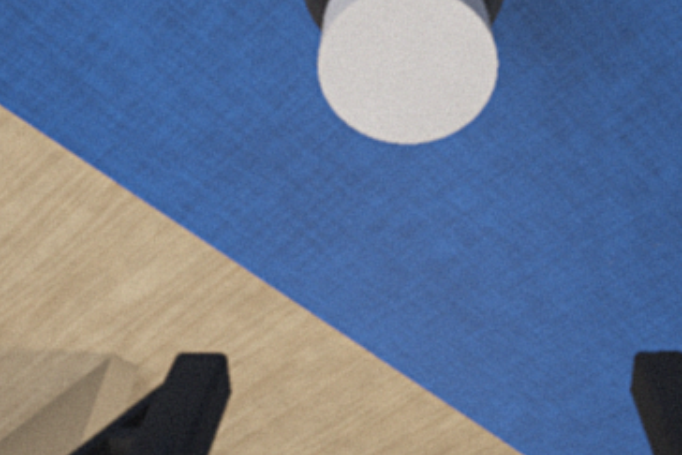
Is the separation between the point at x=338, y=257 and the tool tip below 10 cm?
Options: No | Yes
No
